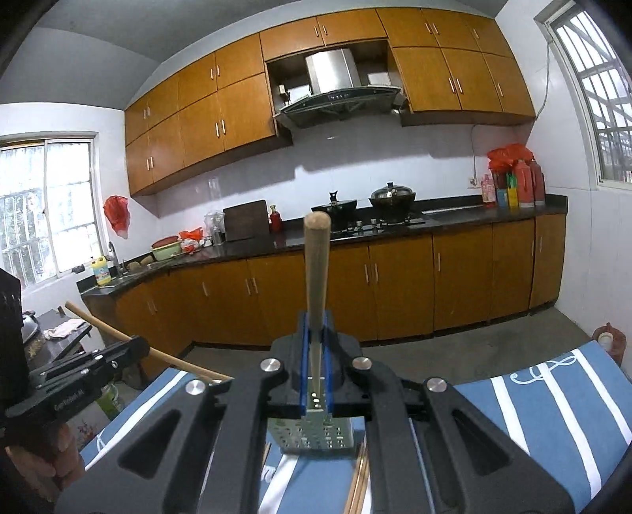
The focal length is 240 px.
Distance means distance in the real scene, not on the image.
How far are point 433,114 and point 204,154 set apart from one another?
166.8 centimetres

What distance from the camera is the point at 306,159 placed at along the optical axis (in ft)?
5.94

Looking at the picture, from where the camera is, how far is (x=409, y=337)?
148.3cm

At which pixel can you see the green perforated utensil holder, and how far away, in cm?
[316,435], 28.5 cm

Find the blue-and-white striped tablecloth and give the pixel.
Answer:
(553, 415)

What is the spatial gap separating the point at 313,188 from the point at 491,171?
1479 millimetres

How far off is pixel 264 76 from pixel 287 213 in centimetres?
110.7

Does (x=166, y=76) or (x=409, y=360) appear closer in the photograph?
(x=409, y=360)

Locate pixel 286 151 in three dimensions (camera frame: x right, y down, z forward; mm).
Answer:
(-232, -860, 1821)

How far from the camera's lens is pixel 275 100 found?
1.48 m

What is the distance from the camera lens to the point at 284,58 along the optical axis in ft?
4.23

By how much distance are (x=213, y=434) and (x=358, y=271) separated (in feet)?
4.46

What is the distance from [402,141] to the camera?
64.15 inches

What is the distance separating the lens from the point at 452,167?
1.60m

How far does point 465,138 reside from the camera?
1.50 m

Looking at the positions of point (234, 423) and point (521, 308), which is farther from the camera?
point (521, 308)

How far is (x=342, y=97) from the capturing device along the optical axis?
1245mm

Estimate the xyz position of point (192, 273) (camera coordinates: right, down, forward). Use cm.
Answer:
(-88.7, 11.0, 161.0)

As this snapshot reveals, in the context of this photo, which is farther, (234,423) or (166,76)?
(166,76)
